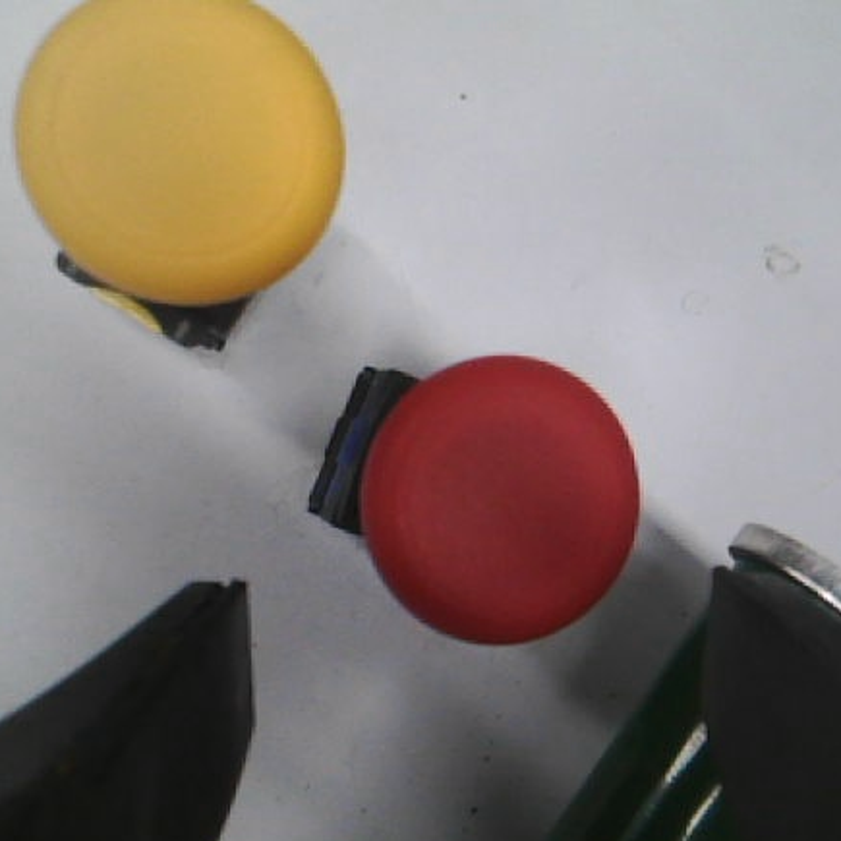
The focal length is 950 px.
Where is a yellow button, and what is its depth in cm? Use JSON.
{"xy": [182, 140], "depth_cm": 11.4}
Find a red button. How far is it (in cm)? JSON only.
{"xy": [501, 492], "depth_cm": 12.5}
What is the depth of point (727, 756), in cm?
11.3
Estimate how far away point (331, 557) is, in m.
0.193
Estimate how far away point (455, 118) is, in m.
0.199
